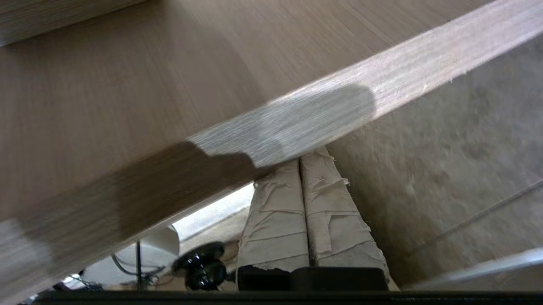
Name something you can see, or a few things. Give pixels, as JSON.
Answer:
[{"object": "drawer", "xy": [322, 101]}]

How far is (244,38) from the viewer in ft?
0.36

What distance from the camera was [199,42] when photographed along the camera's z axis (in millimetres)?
112

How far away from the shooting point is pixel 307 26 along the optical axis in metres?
0.11

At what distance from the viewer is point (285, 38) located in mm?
111
